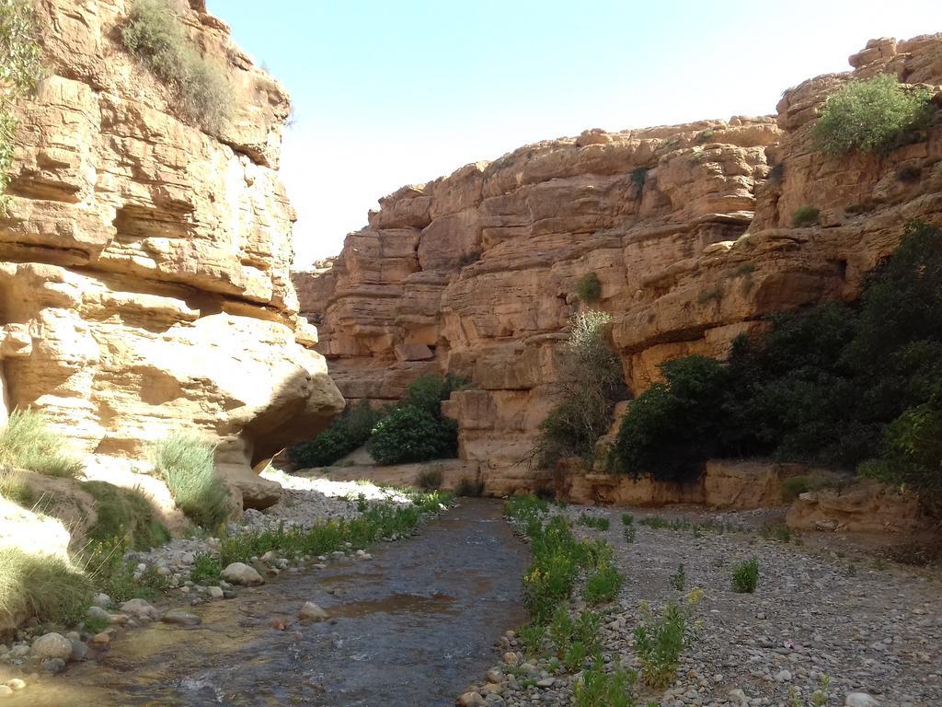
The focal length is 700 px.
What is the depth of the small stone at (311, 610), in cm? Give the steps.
Endpoints: (299, 610), (327, 614)
Actual span ≈ 34.8 cm
Apparent span = √((327 - 299)² + (614 - 610)²) = 28 px
Depth = focal length × actual span / apparent span = 700 × 34.8 / 28 = 870.0 cm
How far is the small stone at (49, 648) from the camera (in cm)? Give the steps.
Endpoints: (30, 648), (73, 648)
Actual span ≈ 37.8 cm
Apparent span = 73 - 30 = 43 px
Depth = focal length × actual span / apparent span = 700 × 37.8 / 43 = 615.3 cm
